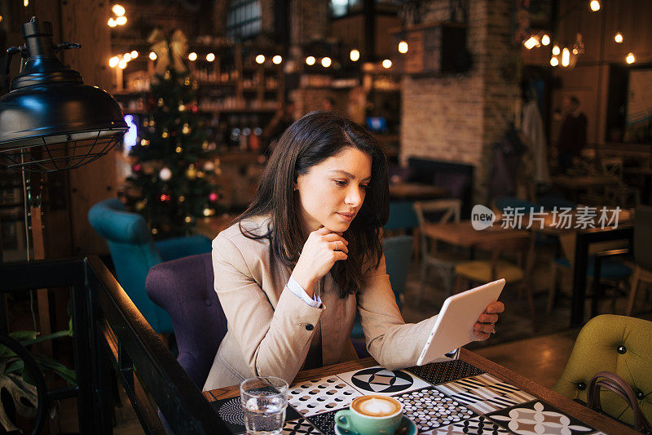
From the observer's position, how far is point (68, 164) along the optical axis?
317 cm

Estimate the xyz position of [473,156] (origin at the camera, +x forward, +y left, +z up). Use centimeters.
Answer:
(739, -184, 76)

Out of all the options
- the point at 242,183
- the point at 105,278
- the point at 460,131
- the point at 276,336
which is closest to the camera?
the point at 276,336

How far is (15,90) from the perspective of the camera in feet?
5.53

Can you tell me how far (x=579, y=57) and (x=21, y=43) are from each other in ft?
11.1

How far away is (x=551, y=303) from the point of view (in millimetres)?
4961

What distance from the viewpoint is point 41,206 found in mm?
3039

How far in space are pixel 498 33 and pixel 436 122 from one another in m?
1.40

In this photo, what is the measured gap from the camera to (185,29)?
15422mm

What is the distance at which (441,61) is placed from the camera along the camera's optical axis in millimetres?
7301

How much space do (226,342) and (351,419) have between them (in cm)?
73

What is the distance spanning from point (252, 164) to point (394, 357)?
8.88 metres

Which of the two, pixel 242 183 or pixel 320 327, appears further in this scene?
pixel 242 183

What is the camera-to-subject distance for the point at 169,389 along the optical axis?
3.84 ft

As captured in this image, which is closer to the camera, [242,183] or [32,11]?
[32,11]

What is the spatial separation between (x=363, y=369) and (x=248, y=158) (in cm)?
861

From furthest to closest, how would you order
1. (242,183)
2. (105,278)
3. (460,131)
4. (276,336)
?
(242,183) > (460,131) > (105,278) > (276,336)

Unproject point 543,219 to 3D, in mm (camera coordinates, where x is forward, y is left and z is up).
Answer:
(4121, -1503, -17)

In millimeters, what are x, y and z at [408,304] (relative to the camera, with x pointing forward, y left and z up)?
(5242, -728, -768)

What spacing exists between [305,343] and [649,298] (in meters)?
2.76

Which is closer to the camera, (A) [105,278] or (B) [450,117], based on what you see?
(A) [105,278]

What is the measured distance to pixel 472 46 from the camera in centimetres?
736

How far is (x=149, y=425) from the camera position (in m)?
1.60
